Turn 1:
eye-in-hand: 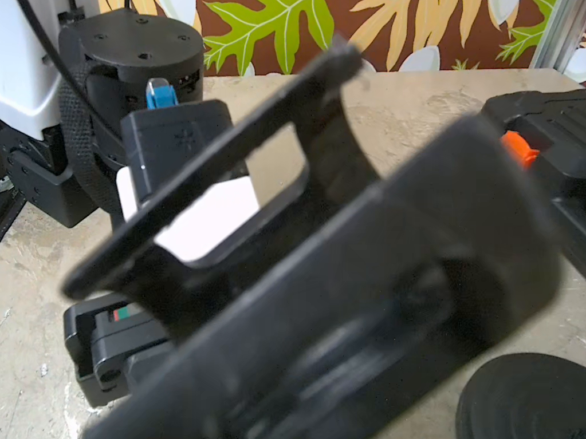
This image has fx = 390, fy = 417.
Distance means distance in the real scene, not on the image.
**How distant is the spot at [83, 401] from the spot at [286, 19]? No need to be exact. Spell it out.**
five hundred forty-three millimetres

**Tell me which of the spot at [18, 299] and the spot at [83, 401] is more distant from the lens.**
the spot at [18, 299]

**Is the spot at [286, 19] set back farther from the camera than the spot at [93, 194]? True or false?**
true

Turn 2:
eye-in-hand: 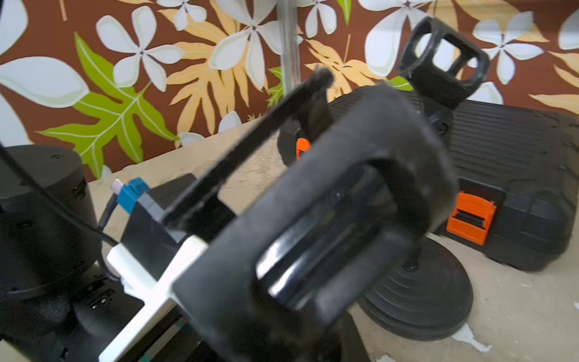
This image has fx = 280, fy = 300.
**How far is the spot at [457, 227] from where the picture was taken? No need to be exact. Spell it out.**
two hundred ninety-three millimetres

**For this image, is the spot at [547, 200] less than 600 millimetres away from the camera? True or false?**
true

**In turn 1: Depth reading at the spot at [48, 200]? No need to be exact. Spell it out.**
two hundred twenty-six millimetres

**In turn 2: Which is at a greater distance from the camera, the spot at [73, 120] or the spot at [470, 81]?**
the spot at [73, 120]

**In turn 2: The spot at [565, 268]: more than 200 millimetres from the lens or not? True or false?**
true

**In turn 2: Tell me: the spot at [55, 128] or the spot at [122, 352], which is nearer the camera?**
the spot at [122, 352]

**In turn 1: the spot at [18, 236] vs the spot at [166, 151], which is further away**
the spot at [18, 236]

